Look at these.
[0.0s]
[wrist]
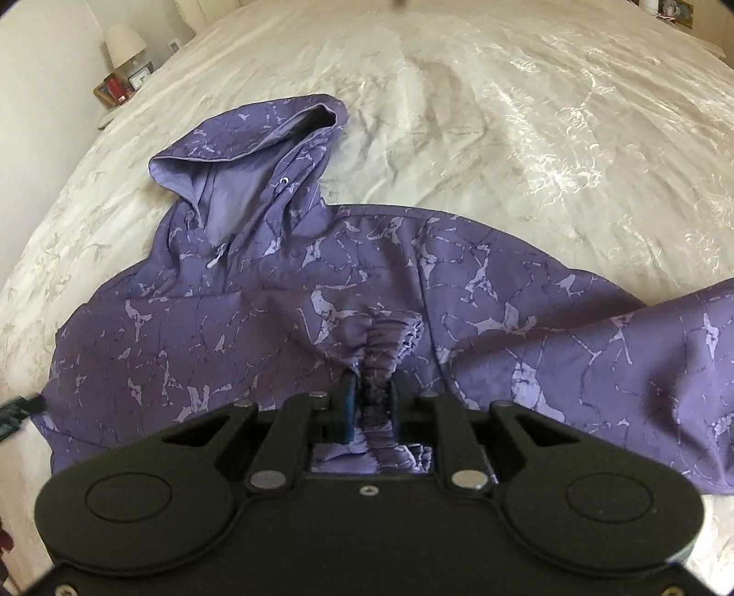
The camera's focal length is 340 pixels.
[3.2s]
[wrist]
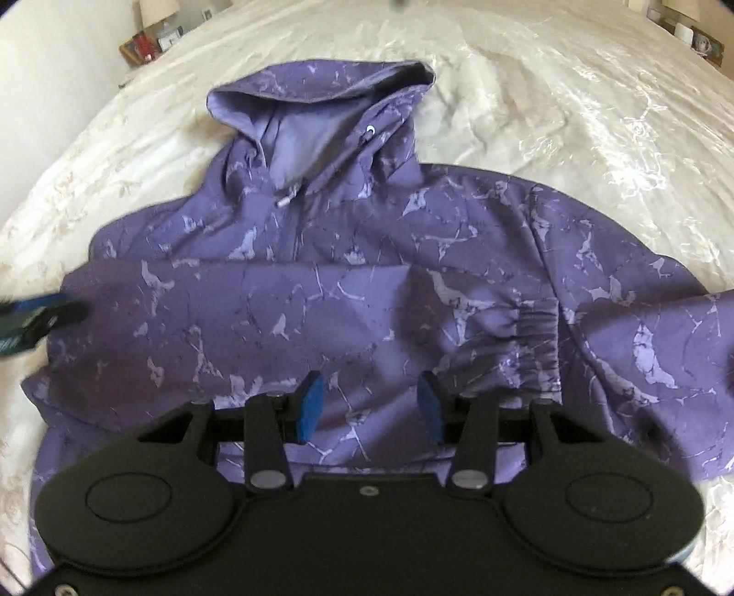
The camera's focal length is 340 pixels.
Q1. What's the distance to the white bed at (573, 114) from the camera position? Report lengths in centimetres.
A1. 30.2 centimetres

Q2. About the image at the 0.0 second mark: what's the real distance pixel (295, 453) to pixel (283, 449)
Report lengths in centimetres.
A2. 0.3 centimetres

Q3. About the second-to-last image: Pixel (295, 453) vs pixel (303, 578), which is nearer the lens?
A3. pixel (303, 578)

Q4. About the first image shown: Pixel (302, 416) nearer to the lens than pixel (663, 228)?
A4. yep

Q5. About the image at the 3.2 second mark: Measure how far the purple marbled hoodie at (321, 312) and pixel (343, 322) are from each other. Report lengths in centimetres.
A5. 1.7 centimetres

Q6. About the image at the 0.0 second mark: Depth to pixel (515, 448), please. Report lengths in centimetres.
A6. 6.7 centimetres

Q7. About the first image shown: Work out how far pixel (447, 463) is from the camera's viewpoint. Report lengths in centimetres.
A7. 6.3 centimetres

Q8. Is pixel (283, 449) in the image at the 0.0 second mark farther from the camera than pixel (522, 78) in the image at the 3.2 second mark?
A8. nope

